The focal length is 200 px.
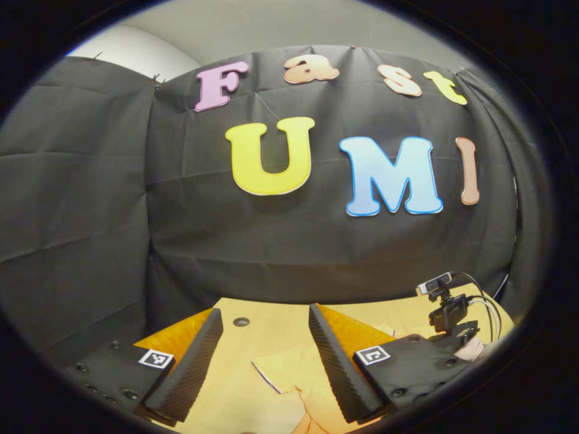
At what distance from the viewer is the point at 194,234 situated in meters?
0.76

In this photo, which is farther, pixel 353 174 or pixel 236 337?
pixel 353 174

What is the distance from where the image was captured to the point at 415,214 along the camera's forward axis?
613mm

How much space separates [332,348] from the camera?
80 mm

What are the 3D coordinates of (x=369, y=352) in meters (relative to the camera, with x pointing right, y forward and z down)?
(0.042, 0.065, 0.073)

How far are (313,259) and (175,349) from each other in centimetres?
63.7

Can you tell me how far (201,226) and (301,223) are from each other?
1.372ft

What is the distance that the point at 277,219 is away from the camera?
0.71m

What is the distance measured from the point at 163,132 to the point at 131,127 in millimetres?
235

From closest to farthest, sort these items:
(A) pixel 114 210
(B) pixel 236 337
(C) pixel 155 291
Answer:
(B) pixel 236 337, (A) pixel 114 210, (C) pixel 155 291

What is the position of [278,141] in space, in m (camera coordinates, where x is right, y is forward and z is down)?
(-0.037, 0.729, -0.349)

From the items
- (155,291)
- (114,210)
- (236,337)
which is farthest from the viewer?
(155,291)

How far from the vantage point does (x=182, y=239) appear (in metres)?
0.77

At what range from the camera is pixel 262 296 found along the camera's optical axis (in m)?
0.71

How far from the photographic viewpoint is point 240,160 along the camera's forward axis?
28.97 inches

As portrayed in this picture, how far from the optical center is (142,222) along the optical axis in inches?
30.57

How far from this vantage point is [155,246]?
0.80m

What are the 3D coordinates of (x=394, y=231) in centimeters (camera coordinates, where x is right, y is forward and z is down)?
(38.3, 62.6, 5.8)

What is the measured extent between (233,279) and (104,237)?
24.65 inches

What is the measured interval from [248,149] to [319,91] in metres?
0.47

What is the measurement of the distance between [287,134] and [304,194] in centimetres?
29.0

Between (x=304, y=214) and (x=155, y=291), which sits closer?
(x=304, y=214)
